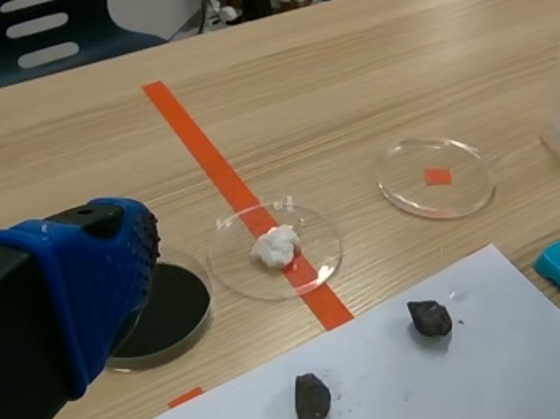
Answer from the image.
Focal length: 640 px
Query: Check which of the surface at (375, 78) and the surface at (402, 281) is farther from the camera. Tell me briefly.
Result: The surface at (375, 78) is the more distant one.
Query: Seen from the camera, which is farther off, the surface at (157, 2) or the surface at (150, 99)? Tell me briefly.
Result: That's the surface at (157, 2).
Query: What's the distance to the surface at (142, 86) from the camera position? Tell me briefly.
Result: Close to 58.5 cm.
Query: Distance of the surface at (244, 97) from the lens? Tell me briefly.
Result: Maybe 56.9 cm.
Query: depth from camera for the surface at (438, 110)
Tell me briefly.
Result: About 54.9 cm.
